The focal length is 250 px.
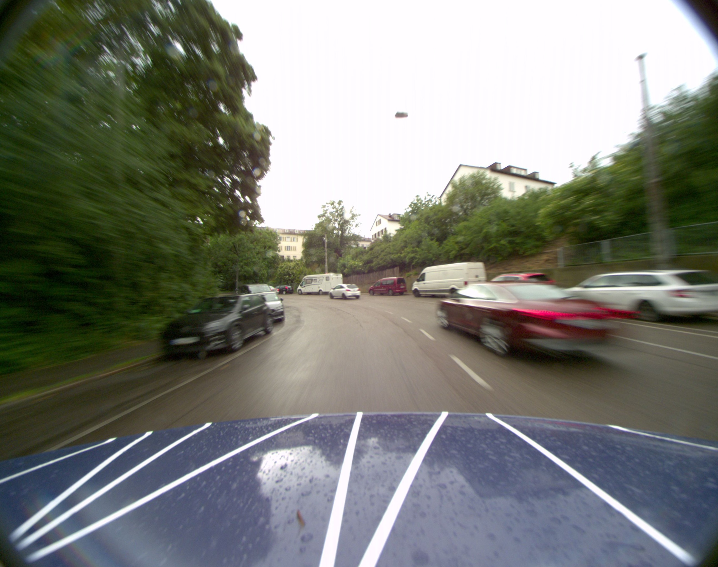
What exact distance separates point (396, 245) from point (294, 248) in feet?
160

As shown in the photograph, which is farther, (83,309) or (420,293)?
(420,293)

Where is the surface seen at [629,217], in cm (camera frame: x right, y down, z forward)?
(1464, -373, 1370)

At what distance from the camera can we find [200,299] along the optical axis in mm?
13175

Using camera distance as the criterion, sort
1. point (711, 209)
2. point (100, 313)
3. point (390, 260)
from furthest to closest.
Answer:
point (390, 260) > point (711, 209) > point (100, 313)

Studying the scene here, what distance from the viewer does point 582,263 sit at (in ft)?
46.7

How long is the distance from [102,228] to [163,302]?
13.3 ft

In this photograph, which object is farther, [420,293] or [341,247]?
[341,247]

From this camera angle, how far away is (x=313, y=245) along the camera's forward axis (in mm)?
63767

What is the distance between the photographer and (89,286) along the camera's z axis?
600 centimetres

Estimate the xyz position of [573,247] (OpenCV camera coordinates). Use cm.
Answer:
(1263, -226, 1492)

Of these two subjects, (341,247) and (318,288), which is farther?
(341,247)

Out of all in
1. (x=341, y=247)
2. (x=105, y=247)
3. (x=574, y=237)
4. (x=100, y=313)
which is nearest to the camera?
(x=105, y=247)

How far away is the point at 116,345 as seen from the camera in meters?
7.06

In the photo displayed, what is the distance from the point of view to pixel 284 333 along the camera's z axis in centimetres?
948

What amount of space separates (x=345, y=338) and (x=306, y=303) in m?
15.4

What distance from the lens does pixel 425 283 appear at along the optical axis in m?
20.8

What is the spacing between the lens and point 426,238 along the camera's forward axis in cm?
3040

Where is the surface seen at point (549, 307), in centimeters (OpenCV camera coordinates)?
(286, 32, 383)

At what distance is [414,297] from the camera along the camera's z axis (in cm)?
2209

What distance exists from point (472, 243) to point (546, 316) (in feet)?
80.2

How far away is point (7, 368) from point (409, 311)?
12.7 metres

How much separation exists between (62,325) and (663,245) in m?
20.0
